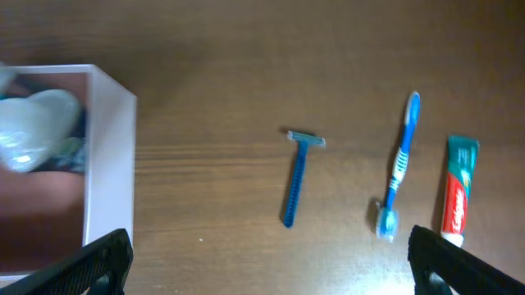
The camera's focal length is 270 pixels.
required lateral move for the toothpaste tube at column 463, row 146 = right
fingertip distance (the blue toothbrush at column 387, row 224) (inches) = 10
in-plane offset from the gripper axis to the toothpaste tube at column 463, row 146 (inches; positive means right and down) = 10, 3
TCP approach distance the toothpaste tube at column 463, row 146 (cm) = 24
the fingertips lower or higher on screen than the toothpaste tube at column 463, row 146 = lower
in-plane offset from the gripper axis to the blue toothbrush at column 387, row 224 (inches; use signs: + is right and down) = 6, 5
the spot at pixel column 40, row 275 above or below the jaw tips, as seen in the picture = below
